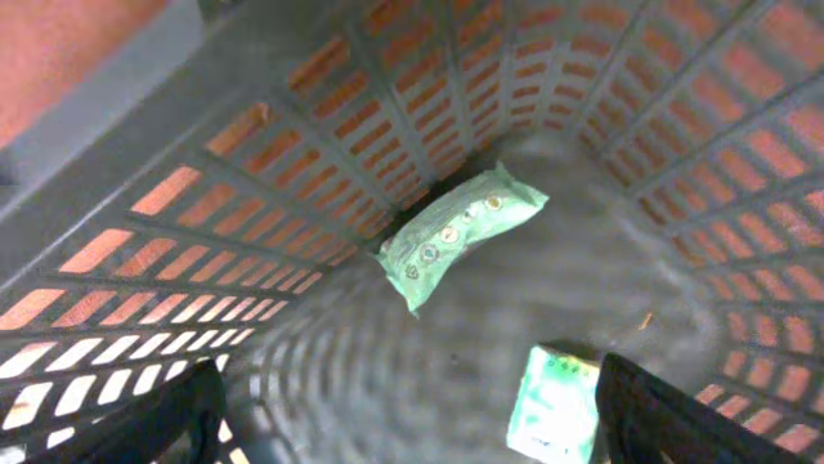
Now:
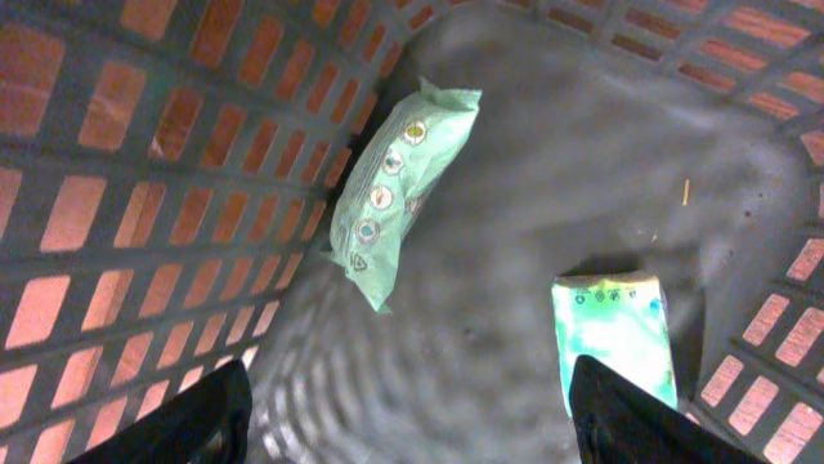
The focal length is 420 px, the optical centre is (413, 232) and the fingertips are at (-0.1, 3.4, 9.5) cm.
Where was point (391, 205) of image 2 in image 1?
[454, 243]
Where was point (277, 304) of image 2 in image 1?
[320, 276]
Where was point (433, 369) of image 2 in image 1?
[416, 374]
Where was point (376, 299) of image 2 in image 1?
[413, 303]
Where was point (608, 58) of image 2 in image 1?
[631, 210]
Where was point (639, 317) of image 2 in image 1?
[584, 392]
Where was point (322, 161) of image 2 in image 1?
[412, 189]
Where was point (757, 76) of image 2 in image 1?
[717, 265]
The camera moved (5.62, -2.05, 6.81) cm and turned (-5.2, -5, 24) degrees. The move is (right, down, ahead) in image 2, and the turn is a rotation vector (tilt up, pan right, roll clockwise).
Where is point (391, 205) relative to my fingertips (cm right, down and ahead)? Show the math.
Match in image 1: (454, 243)
Lens distortion: small
With the camera's turn undone = (454, 243) rotated by (5.2, 5, -24) degrees = (484, 180)
Disparity in x = 484 - 391 = 93 px
Pixels from centre = 484 - 413 = 71 px
Depth = (focal length × move right - pixels from centre × move ahead) / disparity = (420 × 5.62 - 71 × 6.81) / 93 = (2360.4 - 483.51) / 93 = 1876.89 / 93 = 20.2 cm
Right of the camera = (x - centre x) × depth / focal length = (391 - 413) × 20.2 / 420 = -1.1 cm
Down from the camera = (y - centre y) × depth / focal length = (205 - 232) × 20.2 / 420 = -1.3 cm
Offset = (right, down, depth) - fingertips = (-1.1, -1.3, 20.2) - (-0.1, 3.4, 9.5) = (-1.0, -4.7, 10.7) cm
Between the fingers? no
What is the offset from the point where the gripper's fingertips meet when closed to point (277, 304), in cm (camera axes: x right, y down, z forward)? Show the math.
Match in image 1: (320, 276)
Lens distortion: small
With the camera's turn undone = (320, 276) rotated by (5.2, 5, -24) degrees = (375, 264)
Disparity in x = 375 - 277 = 98 px
Pixels from centre = 375 - 413 = -38 px
Depth = (focal length × move right - pixels from centre × move ahead) / disparity = (420 × 5.62 - (-38) × 6.81) / 98 = (2360.4 - (-258.78)) / 98 = 2619.18 / 98 = 26.7 cm
Right of the camera = (x - centre x) × depth / focal length = (277 - 413) × 26.7 / 420 = -8.6 cm
Down from the camera = (y - centre y) × depth / focal length = (304 - 232) × 26.7 / 420 = 4.6 cm
Offset = (right, down, depth) - fingertips = (-8.6, 4.6, 26.7) - (-0.1, 3.4, 9.5) = (-8.5, 1.2, 17.2) cm
Between the fingers? no
